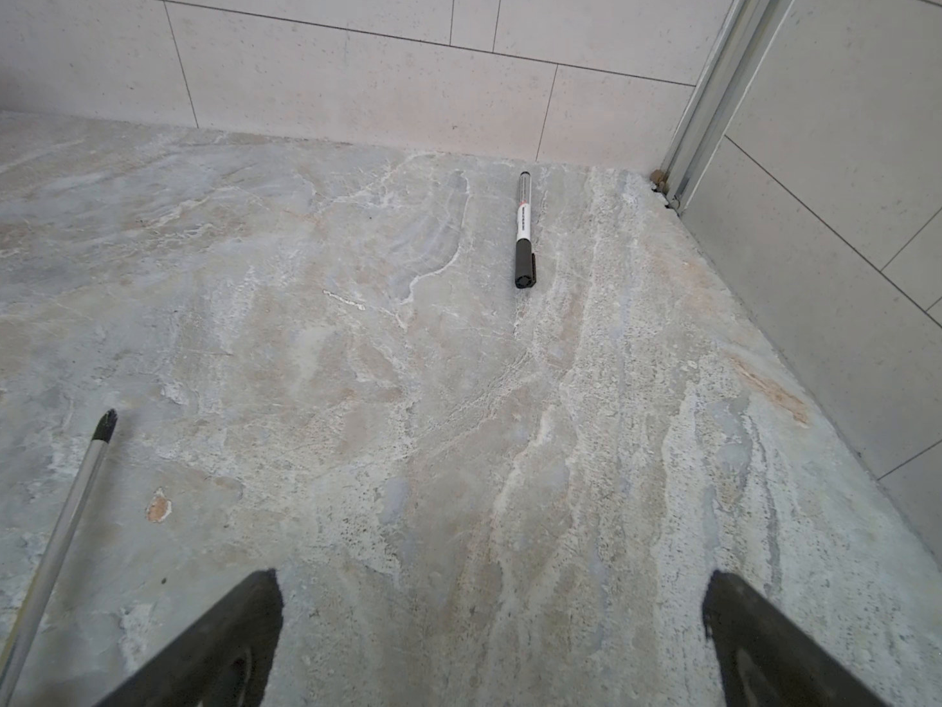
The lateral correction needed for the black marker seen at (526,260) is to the right.
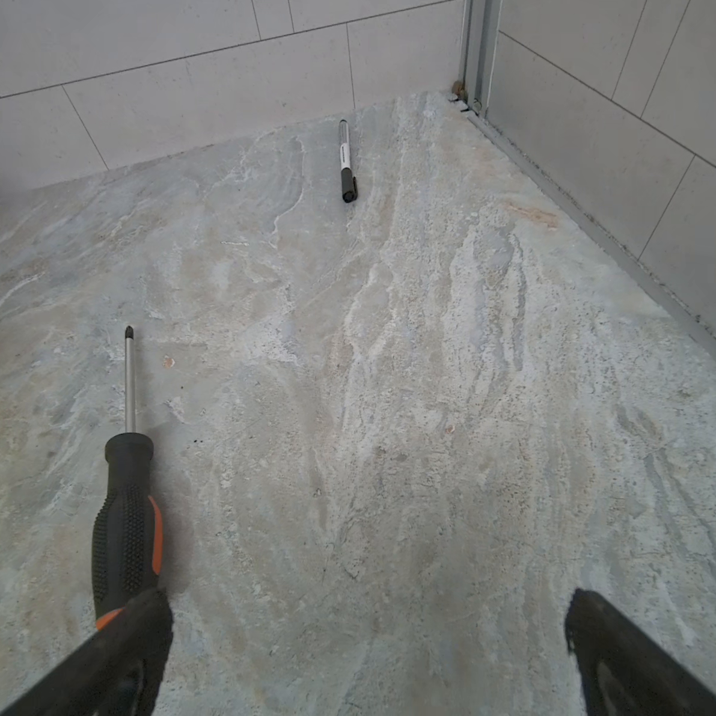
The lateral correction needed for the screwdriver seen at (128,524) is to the left.
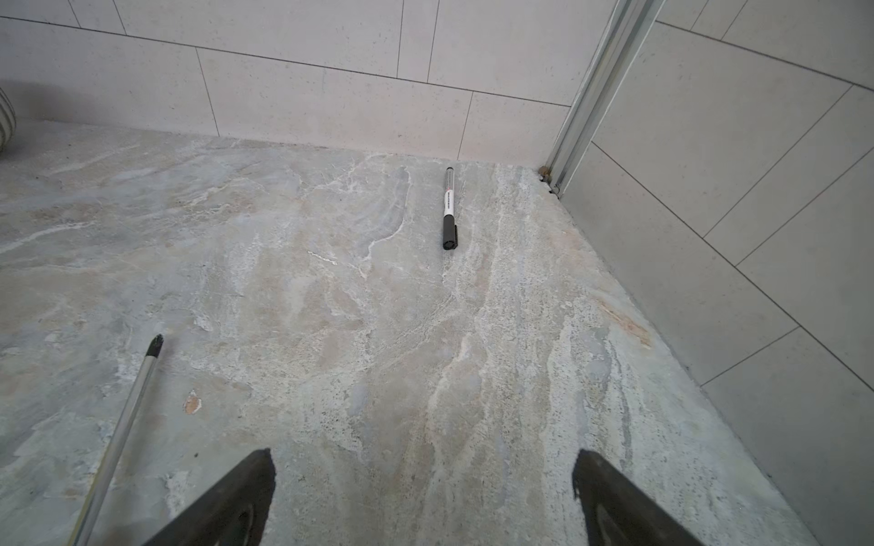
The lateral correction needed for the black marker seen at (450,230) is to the right.
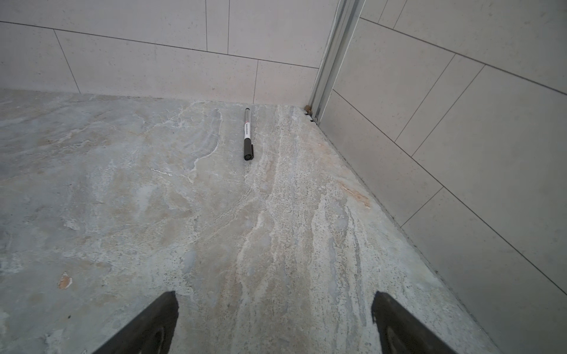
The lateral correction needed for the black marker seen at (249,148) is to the left.
